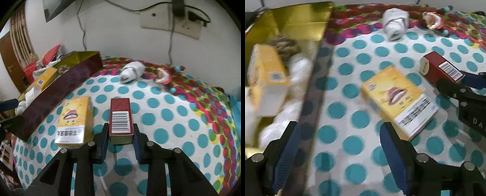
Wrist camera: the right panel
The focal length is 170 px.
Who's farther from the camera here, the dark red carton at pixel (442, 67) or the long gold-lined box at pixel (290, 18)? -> the long gold-lined box
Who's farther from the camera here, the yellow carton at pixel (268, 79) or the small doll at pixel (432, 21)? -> the small doll
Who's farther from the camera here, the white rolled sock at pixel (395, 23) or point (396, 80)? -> the white rolled sock at pixel (395, 23)
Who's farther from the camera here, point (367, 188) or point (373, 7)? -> point (373, 7)
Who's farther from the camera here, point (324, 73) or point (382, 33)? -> point (382, 33)
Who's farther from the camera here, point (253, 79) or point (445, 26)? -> point (445, 26)
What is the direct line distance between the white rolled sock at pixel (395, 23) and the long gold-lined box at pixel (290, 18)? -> 20.7 centimeters
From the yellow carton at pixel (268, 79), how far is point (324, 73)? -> 10.2 centimeters
